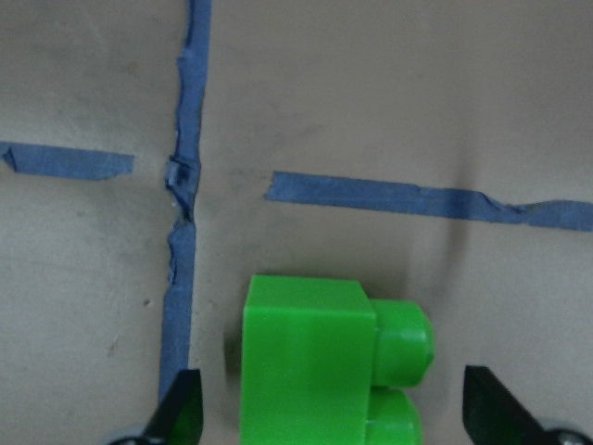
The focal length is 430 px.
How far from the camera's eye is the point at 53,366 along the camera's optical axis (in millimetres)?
156

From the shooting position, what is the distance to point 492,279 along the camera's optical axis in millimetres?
152

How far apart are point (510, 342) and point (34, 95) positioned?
0.607 feet

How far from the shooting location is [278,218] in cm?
14.8

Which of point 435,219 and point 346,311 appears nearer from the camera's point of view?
point 346,311

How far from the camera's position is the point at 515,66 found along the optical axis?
0.140m

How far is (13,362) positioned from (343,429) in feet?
0.397

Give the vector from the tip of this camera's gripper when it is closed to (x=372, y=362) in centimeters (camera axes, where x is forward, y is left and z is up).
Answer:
(-3.6, -0.9, 1.8)

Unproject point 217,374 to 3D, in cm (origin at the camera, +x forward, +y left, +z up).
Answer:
(15.7, 3.0, -5.5)

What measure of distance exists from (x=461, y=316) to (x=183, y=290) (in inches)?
3.91

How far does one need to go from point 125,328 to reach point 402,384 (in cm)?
9.7

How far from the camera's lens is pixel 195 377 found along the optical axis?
0.455 feet

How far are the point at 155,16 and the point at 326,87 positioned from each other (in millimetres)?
59

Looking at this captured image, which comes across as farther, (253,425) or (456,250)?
(456,250)

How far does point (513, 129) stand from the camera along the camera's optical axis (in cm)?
14.3

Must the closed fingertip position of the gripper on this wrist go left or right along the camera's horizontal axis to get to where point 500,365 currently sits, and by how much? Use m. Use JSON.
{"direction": "right", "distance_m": 0.063}

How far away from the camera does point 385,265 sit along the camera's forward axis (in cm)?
15.1

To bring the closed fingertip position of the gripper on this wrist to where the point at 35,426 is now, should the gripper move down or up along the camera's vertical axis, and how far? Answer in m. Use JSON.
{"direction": "down", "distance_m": 0.019}

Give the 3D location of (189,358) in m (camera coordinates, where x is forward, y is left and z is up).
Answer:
(0.156, 0.039, -0.049)

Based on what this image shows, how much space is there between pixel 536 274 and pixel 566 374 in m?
0.041

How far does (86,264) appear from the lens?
0.150 meters

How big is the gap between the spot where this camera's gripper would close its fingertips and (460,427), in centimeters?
5.4

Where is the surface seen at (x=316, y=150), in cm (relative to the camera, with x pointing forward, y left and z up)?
(14.4, -0.6, 2.4)

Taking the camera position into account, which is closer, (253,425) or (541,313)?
(253,425)

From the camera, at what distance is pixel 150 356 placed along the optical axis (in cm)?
15.6
